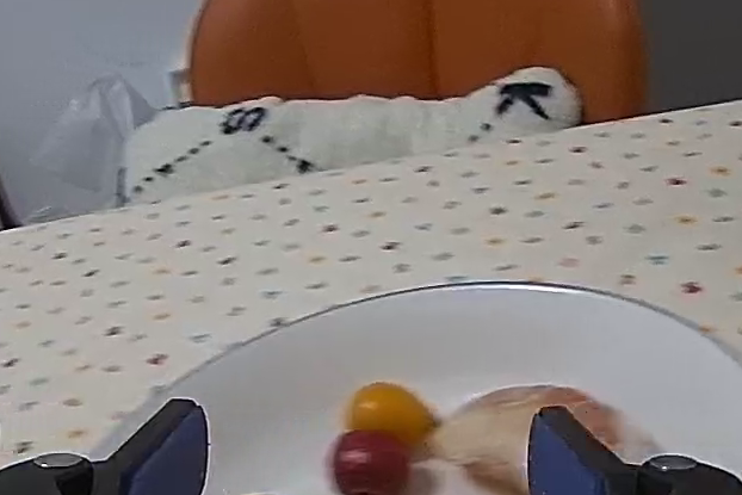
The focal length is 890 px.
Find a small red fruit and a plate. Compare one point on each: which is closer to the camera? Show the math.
Small red fruit: at (368, 462), depth ~ 25.8 cm
Plate: at (453, 344), depth ~ 29.8 cm
Depths: 25.8 < 29.8
Closer to the camera: small red fruit
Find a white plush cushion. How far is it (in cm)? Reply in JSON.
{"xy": [189, 149], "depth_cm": 83.9}
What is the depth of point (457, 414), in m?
0.27
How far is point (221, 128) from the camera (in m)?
0.84
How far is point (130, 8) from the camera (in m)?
1.79
